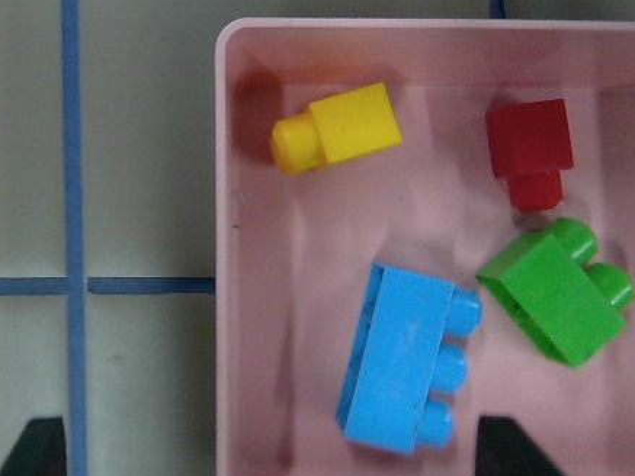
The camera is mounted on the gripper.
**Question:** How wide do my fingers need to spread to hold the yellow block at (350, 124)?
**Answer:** about 3.3 centimetres

